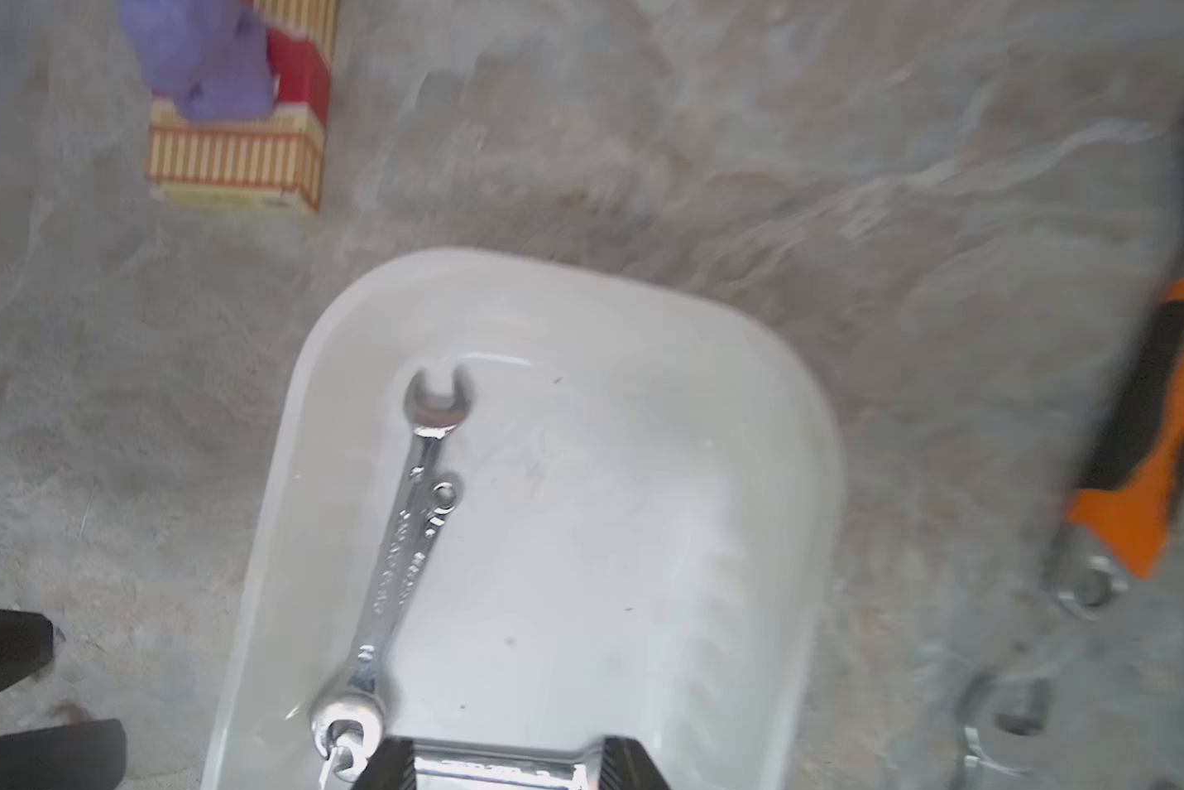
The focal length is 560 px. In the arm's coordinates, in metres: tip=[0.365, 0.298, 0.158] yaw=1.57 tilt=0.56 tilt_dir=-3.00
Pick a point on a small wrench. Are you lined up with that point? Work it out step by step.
Small wrench: at (351, 704)
Going straight down, the gripper lands at: (545, 597)
Gap right in the image ≈ -0.080 m
Gap up in the image ≈ -0.043 m
Image right, in the arm's axes = (cos(yaw), sin(yaw)) = (cos(1.57), sin(1.57)) = (0.001, 1.000)
Image up, in the arm's axes = (-sin(yaw), cos(yaw)) = (-1.000, 0.001)
Move = gap right · image right + gap up · image up = -0.080 · (0.001, 1.000) + (-0.043) · (-1.000, 0.001) = (0.043, -0.080) m
New position = tip + move = (0.365, 0.298) + (0.043, -0.080) = (0.408, 0.218) m
Distance to move = √(0.043² + (-0.080)²) = 0.091 m
Lined up (within 0.02 m)? 0.091 ≥ 0.02, so no
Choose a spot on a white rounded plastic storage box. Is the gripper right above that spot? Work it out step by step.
White rounded plastic storage box: at (615, 604)
Going straight down, the gripper lands at: (545, 597)
Gap right in the image ≈ 0.029 m
Gap up in the image ≈ -0.002 m
Image right, in the arm's axes = (cos(yaw), sin(yaw)) = (cos(1.57), sin(1.57)) = (0.001, 1.000)
Image up, in the arm's axes = (-sin(yaw), cos(yaw)) = (-1.000, 0.001)
Move = gap right · image right + gap up · image up = 0.029 · (0.001, 1.000) + (-0.002) · (-1.000, 0.001) = (0.002, 0.029) m
New position = tip + move = (0.365, 0.298) + (0.002, 0.029) = (0.367, 0.327) m
Distance to move = √(0.002² + 0.029²) = 0.029 m
Lined up (within 0.02 m)? 0.029 ≥ 0.02, so no
